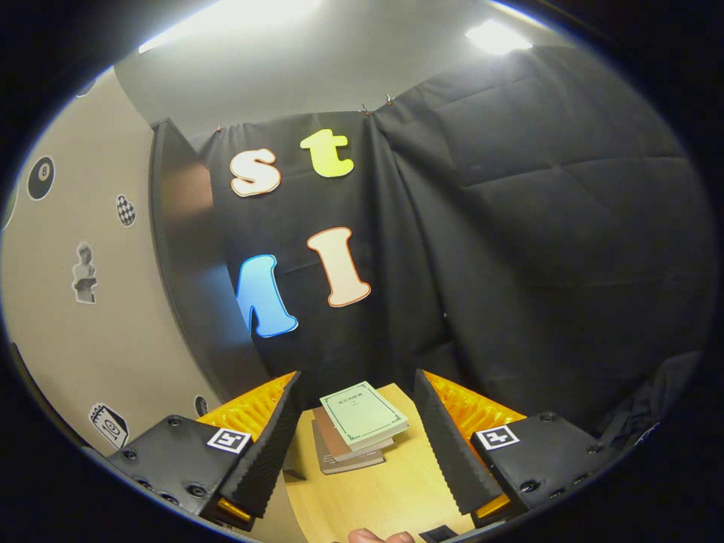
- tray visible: 0
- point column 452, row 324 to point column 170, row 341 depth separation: 0.582 m
